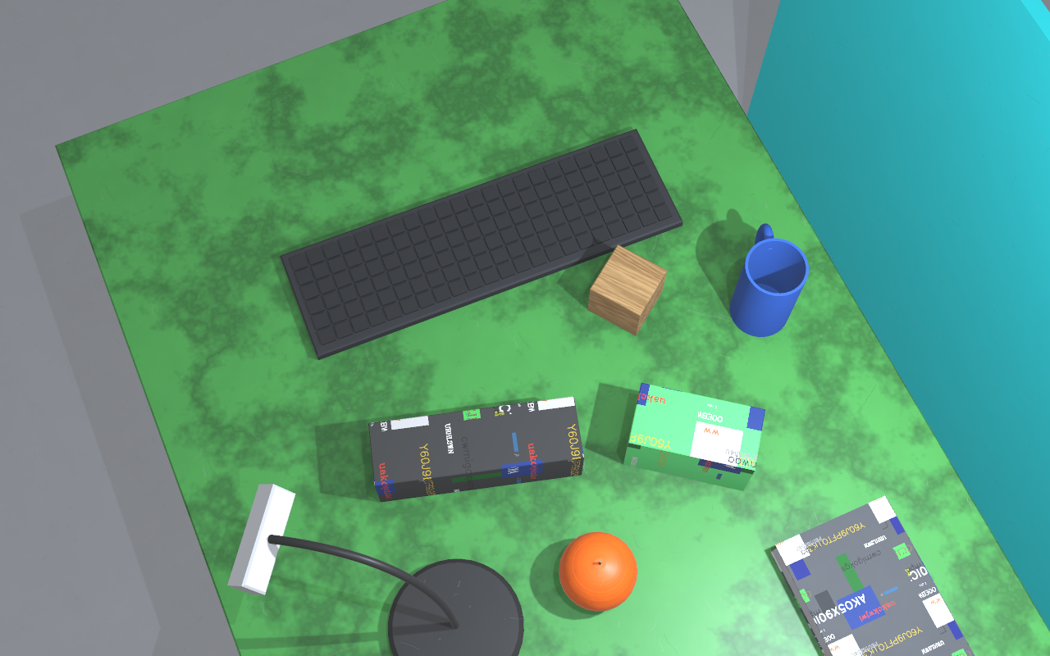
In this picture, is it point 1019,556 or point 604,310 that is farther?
point 1019,556

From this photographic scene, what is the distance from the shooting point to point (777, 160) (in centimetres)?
227.3

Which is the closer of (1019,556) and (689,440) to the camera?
(689,440)

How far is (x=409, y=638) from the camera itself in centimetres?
133.2

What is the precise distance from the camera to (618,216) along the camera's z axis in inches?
59.56

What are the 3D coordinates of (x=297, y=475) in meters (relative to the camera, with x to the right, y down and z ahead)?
(-0.240, 0.155, 1.414)

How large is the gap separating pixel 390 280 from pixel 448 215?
100 millimetres

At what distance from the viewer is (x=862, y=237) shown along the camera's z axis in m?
2.07

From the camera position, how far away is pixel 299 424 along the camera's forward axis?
1435 millimetres

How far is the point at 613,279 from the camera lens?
4.700 ft

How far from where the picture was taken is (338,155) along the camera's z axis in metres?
1.56

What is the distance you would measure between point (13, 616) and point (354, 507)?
948 mm

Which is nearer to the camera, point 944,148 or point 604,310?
point 604,310

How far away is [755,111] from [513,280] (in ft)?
3.10

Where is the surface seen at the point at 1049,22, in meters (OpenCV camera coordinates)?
(0.563, -0.328, 1.441)

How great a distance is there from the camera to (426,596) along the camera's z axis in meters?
1.35

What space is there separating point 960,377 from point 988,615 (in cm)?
64.4

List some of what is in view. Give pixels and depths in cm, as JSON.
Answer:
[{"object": "mug", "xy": [773, 275], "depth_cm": 146.7}, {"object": "keyboard", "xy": [478, 243], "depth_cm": 149.7}]
